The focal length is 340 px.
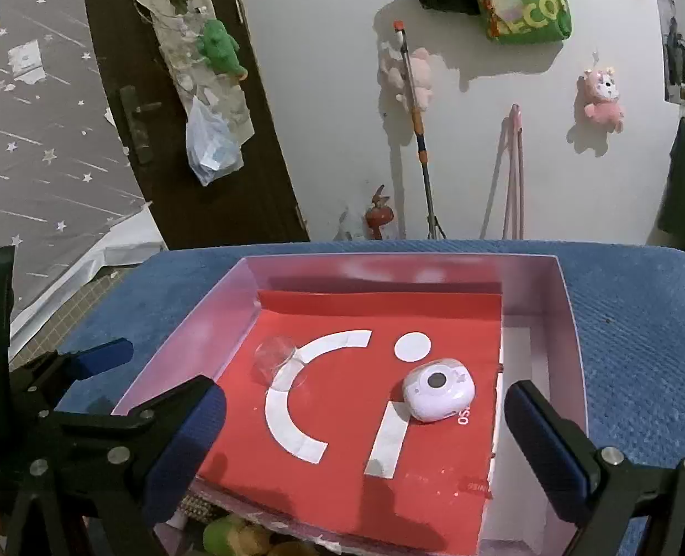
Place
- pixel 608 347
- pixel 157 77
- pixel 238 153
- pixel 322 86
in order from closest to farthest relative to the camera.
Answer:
pixel 608 347 → pixel 157 77 → pixel 238 153 → pixel 322 86

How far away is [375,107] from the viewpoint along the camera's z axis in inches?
50.41

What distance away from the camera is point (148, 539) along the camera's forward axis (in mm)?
40

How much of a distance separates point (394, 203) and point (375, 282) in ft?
4.19

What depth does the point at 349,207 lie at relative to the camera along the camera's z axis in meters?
1.64

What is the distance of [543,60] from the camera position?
898 mm

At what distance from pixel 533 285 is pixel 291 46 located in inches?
56.48

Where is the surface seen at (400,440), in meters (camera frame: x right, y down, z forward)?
(0.041, 0.118, 0.224)

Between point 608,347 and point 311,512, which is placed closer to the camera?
point 311,512

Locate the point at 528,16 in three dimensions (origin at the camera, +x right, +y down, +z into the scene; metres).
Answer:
(0.584, -0.861, 0.728)

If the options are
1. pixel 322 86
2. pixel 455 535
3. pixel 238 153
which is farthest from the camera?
pixel 322 86

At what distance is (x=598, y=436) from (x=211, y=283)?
499 millimetres

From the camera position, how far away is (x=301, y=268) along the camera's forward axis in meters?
0.35

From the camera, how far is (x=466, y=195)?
137.4 centimetres

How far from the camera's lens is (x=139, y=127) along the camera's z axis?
82.5 centimetres

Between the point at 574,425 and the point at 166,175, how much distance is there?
1.14m

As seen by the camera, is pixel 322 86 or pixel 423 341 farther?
pixel 322 86

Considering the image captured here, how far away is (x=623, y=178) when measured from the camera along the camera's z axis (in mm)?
1010

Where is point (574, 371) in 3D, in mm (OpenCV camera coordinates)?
(141, 57, 166)

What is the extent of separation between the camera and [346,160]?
58.53 inches

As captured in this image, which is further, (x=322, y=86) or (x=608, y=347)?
(x=322, y=86)

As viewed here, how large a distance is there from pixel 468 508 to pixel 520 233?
1439mm

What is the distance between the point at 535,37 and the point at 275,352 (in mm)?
1235
